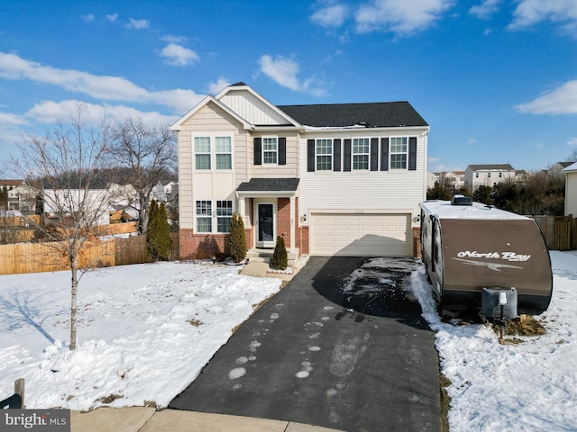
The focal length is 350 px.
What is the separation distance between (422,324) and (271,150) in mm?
10843

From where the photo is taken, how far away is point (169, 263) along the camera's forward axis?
16.1 metres

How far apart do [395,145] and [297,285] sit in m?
8.81

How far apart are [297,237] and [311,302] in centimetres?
715

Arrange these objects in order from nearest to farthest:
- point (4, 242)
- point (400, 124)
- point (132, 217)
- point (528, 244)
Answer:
point (528, 244), point (400, 124), point (4, 242), point (132, 217)

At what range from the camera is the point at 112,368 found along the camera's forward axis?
6262 mm

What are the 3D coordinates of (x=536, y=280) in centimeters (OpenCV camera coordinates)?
(517, 134, 738)

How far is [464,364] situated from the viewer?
21.0ft

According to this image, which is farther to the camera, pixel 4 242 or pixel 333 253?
pixel 4 242

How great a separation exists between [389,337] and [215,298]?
5.11m

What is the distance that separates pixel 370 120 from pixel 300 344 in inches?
519

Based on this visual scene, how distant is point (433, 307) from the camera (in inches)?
373

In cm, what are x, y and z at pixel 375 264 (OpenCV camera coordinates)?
(383, 212, 1561)

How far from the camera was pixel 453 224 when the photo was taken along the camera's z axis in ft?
27.6

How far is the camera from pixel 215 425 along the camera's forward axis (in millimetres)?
4836

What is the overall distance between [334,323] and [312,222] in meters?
9.59

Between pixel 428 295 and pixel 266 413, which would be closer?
pixel 266 413

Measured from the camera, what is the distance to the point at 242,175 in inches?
635

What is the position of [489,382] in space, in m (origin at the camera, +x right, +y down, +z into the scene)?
(3.24, 2.69, 5.71)

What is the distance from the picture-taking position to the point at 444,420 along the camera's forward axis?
4.90m

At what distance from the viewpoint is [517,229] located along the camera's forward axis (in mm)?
7965

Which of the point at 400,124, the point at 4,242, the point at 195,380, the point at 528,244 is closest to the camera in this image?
the point at 195,380

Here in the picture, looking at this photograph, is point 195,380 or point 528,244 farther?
point 528,244
